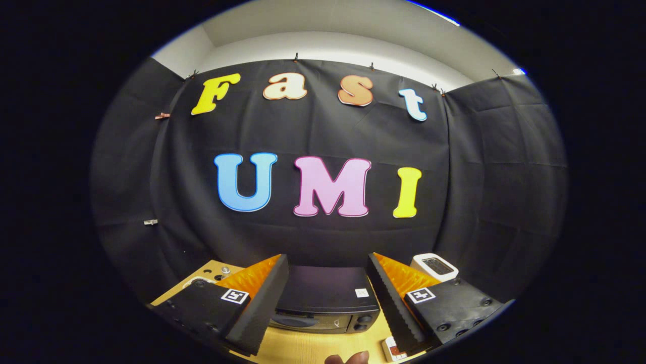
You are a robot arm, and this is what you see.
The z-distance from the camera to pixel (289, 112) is 0.72 m.
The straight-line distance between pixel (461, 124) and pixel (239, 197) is 1.42 m.
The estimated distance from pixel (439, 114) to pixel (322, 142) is 0.87 m.
